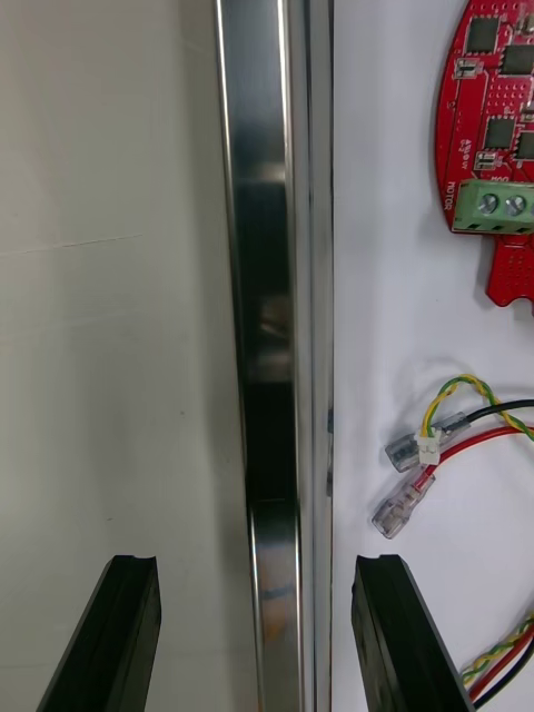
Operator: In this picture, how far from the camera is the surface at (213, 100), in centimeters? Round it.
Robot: About 9cm
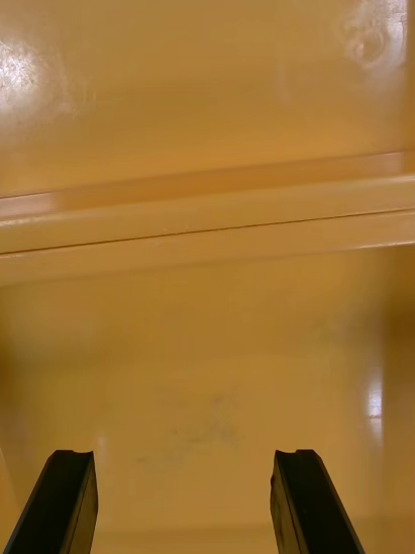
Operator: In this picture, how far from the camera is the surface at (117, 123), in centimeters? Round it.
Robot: About 22cm
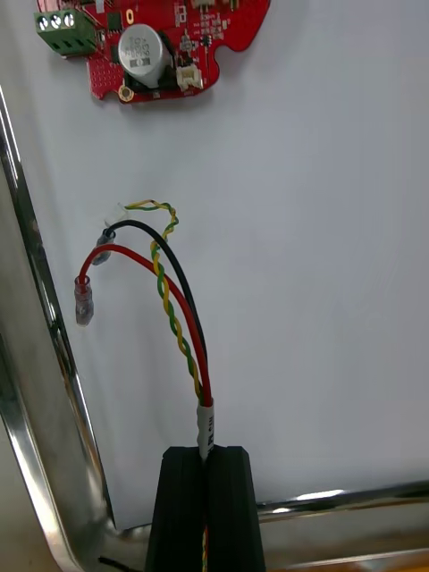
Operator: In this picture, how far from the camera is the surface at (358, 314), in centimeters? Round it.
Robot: About 17cm
